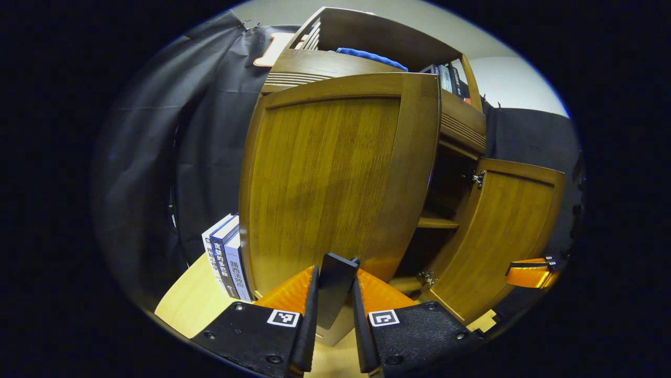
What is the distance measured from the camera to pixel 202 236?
281mm

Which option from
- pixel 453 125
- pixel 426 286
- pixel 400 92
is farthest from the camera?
pixel 426 286

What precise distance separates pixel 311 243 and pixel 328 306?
0.074 meters

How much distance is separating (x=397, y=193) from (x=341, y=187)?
4.8cm

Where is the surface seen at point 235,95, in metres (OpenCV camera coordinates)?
(-0.405, -0.437, 0.477)

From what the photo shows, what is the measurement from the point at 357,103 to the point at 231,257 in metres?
0.394

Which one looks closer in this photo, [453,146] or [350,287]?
[350,287]

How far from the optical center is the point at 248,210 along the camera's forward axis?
23.6 cm

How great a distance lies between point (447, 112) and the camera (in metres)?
0.271

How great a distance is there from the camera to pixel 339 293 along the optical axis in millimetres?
108

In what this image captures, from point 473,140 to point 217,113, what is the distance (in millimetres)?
840

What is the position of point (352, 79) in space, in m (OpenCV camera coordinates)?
(0.014, -0.111, 0.116)

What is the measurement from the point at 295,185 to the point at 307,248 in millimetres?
76

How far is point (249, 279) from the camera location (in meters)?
0.301

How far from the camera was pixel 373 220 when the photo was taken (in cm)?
12.6

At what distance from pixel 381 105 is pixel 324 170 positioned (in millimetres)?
79

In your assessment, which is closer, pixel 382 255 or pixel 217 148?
pixel 382 255

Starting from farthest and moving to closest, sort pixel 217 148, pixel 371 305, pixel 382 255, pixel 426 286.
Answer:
pixel 217 148, pixel 426 286, pixel 382 255, pixel 371 305

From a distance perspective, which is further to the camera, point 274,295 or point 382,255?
point 382,255

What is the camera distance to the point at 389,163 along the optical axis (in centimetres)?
11.6

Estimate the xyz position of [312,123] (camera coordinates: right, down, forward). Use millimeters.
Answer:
(-22, -74, 148)

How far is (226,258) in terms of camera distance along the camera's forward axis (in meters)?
0.294

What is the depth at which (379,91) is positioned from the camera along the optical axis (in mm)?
107
